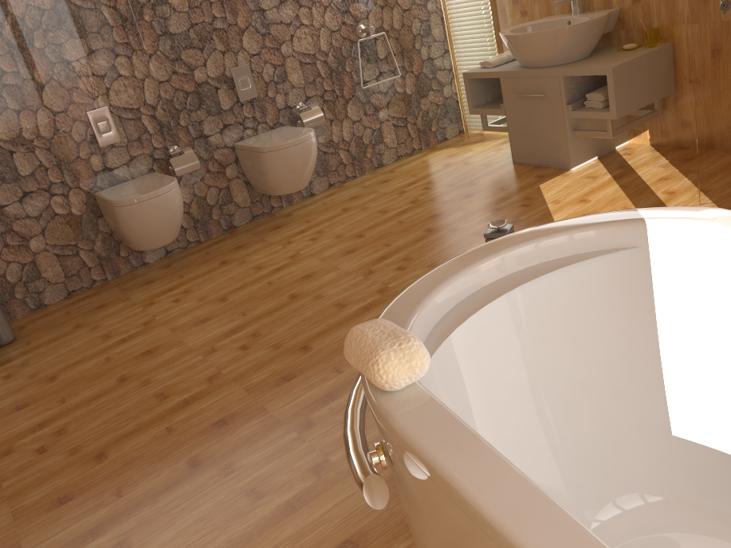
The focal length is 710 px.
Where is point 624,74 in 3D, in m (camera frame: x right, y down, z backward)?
(1.32, -1.01, -3.59)

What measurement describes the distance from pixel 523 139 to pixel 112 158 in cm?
238

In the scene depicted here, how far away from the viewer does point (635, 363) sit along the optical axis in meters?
1.55

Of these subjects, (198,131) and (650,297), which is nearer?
(650,297)

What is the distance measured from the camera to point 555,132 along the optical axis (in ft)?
13.1

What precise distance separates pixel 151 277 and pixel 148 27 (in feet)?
4.57

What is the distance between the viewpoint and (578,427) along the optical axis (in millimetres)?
1567

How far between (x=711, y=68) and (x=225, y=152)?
107 inches

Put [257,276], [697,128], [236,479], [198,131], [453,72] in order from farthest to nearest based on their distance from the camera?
[453,72] > [198,131] > [257,276] > [697,128] > [236,479]

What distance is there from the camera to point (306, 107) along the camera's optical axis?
4530 mm

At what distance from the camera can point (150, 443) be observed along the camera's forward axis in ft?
7.98

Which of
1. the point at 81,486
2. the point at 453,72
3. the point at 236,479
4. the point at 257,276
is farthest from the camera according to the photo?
the point at 453,72

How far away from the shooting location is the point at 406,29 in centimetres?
491

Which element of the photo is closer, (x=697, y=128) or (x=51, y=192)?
(x=697, y=128)

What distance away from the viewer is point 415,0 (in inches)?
193

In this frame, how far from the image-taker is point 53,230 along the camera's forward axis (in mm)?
3921

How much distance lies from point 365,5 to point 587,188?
2.03 metres

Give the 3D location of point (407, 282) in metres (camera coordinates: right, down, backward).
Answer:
(0.19, 0.04, -3.14)

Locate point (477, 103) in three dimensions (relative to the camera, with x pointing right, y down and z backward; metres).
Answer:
(0.72, -1.09, -4.52)

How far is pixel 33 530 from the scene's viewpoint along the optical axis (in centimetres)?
214

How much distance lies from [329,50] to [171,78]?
1.07 metres

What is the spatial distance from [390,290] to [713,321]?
1.79 metres

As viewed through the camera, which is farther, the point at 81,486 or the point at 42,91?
the point at 42,91
